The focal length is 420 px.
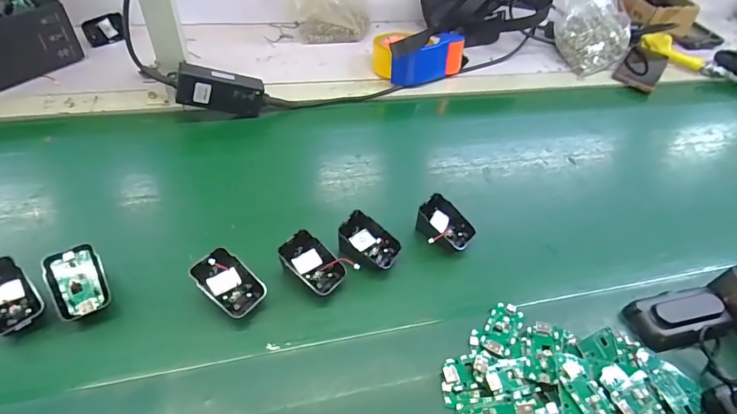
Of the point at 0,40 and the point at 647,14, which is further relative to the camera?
the point at 647,14

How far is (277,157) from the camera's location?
762mm

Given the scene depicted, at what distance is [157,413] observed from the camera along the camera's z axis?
343 millimetres

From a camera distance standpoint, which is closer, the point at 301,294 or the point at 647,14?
the point at 301,294

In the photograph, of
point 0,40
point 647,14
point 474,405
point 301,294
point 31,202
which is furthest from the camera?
point 647,14

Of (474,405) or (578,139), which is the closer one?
(474,405)

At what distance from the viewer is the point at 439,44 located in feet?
2.33

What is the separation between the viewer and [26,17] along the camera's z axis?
618 mm

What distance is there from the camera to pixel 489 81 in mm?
783

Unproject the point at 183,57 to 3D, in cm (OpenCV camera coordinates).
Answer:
(-26.1, -21.1, 58.8)

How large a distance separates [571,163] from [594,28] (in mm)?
377

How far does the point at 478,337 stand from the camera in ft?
1.35

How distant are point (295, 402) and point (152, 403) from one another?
11.8cm

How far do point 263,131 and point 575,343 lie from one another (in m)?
0.57

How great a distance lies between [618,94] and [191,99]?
79.3 cm

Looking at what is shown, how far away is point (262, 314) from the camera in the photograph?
43.4 centimetres

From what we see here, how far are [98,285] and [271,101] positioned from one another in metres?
0.35

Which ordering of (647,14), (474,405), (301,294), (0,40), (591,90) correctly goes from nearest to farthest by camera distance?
1. (474,405)
2. (301,294)
3. (0,40)
4. (591,90)
5. (647,14)

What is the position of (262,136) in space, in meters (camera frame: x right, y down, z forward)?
(-0.186, -0.124, 0.732)

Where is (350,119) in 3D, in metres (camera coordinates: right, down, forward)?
(-0.033, -0.162, 0.768)

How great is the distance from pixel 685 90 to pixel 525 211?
0.76 meters

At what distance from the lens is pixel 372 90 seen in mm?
700

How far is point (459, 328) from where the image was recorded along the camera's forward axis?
42.2cm
